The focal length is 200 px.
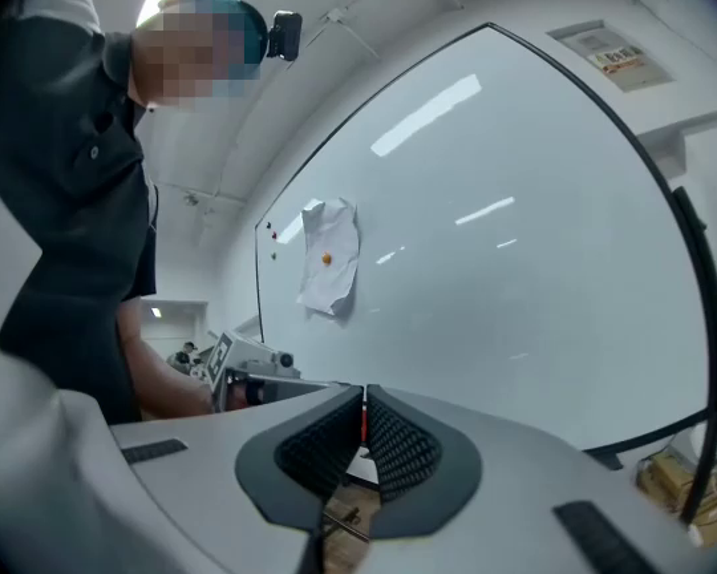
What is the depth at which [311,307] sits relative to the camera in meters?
0.571

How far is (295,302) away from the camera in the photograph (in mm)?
653

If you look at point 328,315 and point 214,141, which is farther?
point 214,141

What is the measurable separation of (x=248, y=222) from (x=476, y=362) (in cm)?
266.5

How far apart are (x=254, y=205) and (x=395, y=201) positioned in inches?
94.43

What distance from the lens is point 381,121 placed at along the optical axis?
44.6 centimetres

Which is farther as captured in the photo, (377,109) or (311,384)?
(377,109)

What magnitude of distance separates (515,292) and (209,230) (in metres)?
3.737

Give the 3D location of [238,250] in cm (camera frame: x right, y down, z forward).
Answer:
(-160.5, -48.7, 245.5)

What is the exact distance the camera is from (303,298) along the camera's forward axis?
0.602m

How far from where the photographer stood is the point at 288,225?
0.731 m

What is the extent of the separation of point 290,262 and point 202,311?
142.12 inches

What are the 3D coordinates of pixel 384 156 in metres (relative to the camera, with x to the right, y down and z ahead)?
(0.059, -0.316, 0.432)

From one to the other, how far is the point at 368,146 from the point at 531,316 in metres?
0.531

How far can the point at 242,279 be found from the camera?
225.4 centimetres

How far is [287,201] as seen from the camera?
30.03 inches

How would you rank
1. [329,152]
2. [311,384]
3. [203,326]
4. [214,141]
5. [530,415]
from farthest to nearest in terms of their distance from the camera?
[203,326] > [214,141] > [329,152] > [530,415] > [311,384]

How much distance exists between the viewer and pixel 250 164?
1952 millimetres

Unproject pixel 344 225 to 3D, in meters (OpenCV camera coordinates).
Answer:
(-0.037, -0.159, 0.504)

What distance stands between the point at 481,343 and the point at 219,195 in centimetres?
310.0

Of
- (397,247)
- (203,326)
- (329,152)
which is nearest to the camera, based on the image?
(397,247)

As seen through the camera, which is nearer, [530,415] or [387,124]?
[530,415]

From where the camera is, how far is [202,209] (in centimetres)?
232.6
